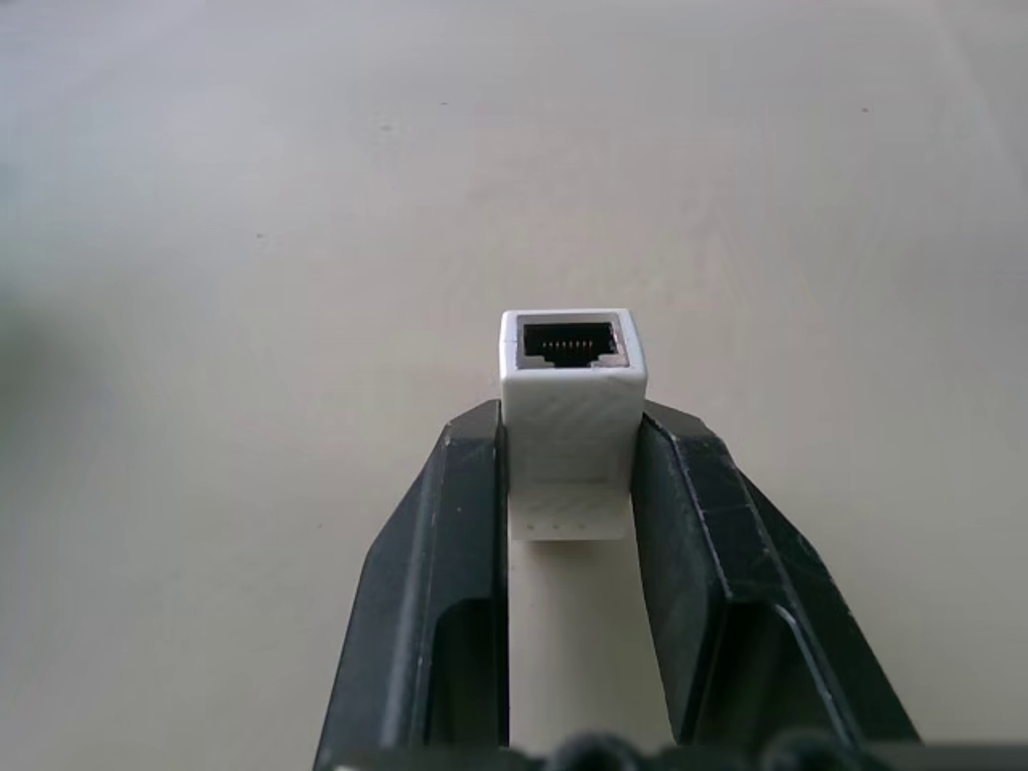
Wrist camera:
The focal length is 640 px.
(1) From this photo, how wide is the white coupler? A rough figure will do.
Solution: It measures about 19 mm.
